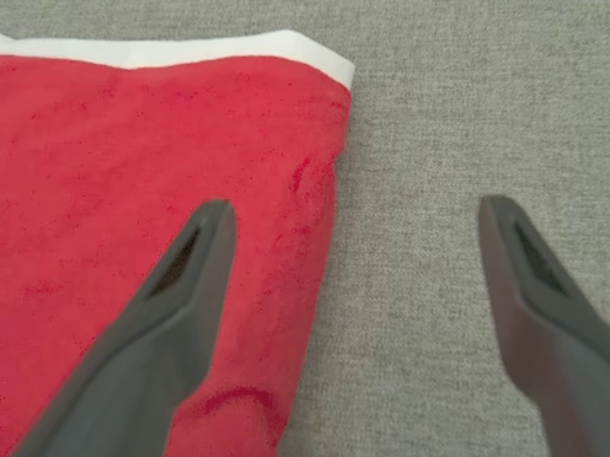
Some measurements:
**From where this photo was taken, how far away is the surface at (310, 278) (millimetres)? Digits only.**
164

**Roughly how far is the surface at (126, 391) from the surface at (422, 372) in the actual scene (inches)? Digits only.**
4.2

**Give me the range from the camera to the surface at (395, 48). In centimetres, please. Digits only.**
20.3

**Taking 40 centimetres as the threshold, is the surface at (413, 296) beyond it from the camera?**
Nope

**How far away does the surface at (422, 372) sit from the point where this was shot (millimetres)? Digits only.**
165

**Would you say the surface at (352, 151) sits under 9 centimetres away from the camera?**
Nope

